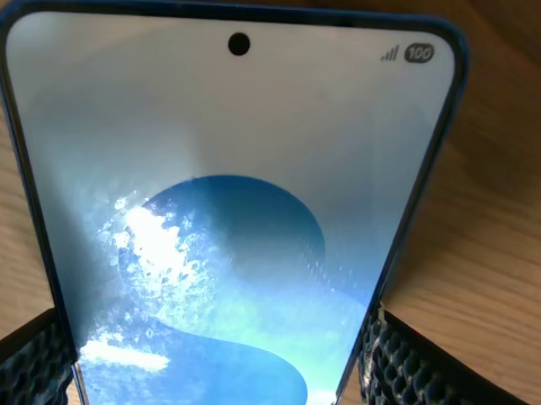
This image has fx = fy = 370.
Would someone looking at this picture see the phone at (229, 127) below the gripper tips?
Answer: No.
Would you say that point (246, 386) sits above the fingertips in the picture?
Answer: No.
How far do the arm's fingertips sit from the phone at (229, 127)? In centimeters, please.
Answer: Distance is 5.5 cm.
